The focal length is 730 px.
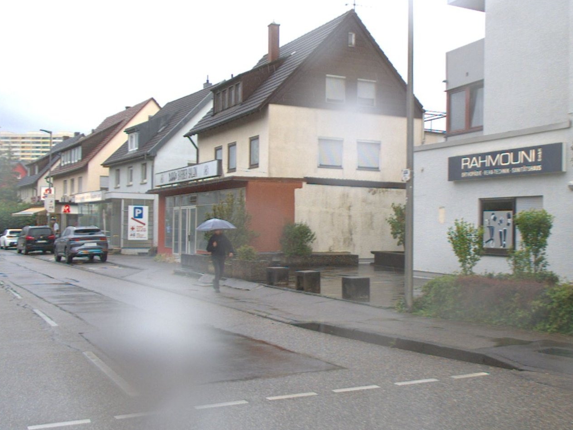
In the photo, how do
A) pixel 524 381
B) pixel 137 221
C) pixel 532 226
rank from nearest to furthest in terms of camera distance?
pixel 524 381, pixel 532 226, pixel 137 221

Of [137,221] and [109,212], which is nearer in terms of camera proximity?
[137,221]

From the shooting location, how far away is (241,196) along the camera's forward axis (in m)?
24.0

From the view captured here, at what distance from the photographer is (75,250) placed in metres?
35.2

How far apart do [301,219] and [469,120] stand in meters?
7.59

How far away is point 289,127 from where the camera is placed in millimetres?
30797

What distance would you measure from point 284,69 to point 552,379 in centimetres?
2691

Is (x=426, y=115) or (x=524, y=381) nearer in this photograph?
(x=524, y=381)

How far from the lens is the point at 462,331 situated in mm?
10008

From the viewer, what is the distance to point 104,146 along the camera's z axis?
6117cm

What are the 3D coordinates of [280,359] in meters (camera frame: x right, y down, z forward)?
(-0.07, 1.66, 8.81)

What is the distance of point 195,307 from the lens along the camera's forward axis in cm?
1511

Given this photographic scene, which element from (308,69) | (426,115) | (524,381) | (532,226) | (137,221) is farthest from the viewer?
(137,221)

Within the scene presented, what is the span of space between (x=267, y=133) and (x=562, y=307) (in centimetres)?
2158

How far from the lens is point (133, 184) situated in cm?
4990

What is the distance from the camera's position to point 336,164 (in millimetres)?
31600

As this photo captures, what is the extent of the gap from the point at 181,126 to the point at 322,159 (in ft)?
57.5

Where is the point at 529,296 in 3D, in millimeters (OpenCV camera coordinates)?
(3551, 1128, 10445)

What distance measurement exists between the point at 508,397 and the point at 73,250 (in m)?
31.0

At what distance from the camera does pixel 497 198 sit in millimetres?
17622

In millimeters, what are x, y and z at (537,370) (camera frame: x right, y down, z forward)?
(2712, 1603, 7700)

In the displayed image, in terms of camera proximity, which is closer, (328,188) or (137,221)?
(328,188)

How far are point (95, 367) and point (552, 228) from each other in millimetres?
9072
